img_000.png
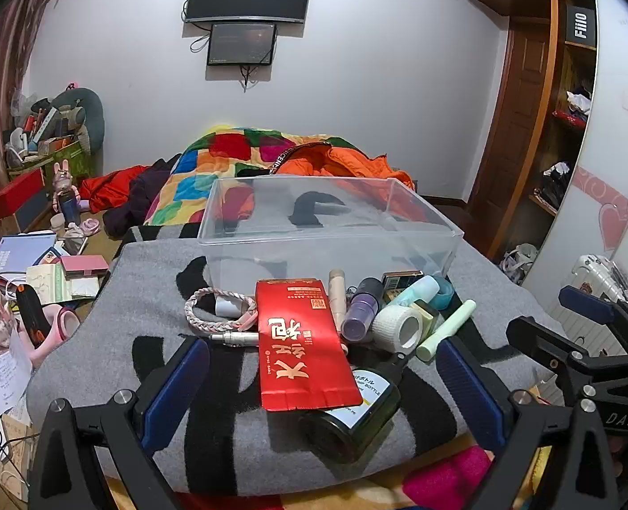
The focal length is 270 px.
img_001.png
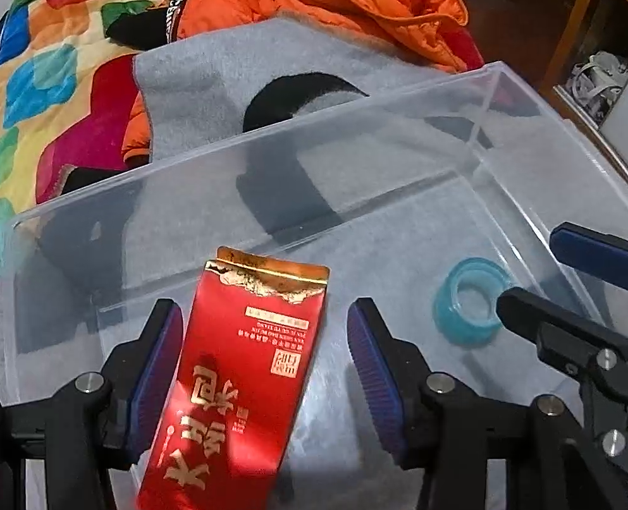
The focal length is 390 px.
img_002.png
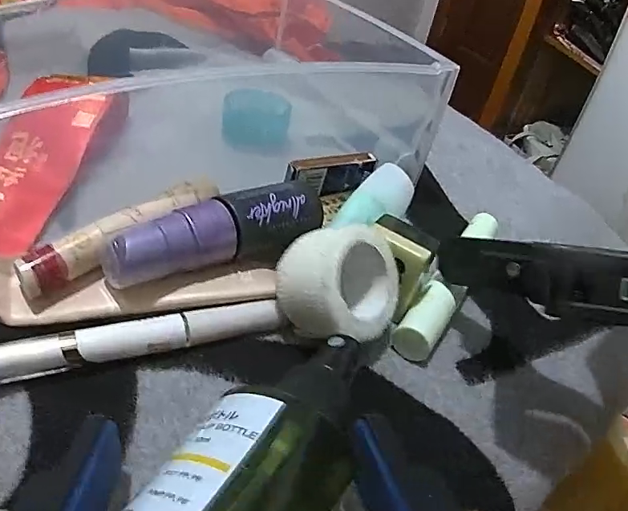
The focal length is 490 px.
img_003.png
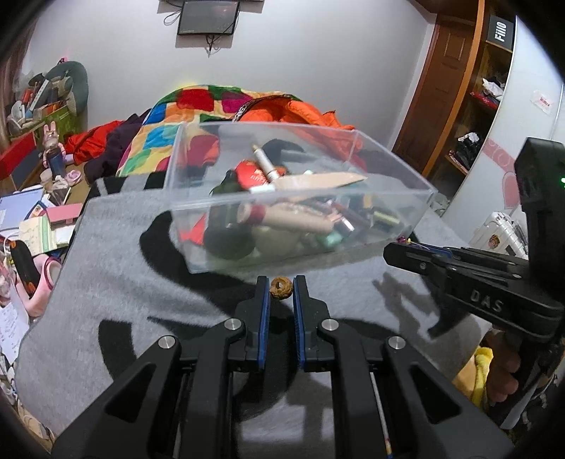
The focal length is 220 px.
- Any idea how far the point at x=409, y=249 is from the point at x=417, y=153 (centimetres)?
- 228.2 cm
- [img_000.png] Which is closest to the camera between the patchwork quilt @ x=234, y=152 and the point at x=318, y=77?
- the patchwork quilt @ x=234, y=152
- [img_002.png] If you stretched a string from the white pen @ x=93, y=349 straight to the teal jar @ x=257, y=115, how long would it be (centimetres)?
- 10.9 cm
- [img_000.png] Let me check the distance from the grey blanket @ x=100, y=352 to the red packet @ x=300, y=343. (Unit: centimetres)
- 18.2 cm
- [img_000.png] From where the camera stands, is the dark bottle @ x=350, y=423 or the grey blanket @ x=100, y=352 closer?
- the dark bottle
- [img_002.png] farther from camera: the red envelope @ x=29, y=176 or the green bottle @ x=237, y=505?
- the red envelope
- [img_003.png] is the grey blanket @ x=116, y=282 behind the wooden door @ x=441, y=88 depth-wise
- no
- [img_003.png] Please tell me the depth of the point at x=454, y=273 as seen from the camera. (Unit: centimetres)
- 8.8 cm
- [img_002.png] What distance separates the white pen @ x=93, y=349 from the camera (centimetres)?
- 14.0 cm
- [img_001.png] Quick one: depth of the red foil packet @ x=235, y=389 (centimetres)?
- 15.5 cm
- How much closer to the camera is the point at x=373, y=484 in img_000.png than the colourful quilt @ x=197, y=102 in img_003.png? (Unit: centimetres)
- 52.2 cm
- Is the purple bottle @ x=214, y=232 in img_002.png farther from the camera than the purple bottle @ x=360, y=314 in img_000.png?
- no
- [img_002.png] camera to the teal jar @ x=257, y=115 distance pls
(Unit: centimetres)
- 19.0 cm
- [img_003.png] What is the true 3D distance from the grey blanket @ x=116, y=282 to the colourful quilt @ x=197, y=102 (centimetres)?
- 76.8 cm
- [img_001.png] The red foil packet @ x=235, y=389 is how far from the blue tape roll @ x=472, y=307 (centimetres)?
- 11.6 cm
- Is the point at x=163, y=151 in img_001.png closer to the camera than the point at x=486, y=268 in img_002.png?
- no
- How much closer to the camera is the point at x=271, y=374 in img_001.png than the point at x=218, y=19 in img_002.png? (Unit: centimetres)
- 14.9 cm
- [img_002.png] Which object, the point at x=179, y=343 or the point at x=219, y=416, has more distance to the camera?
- the point at x=179, y=343
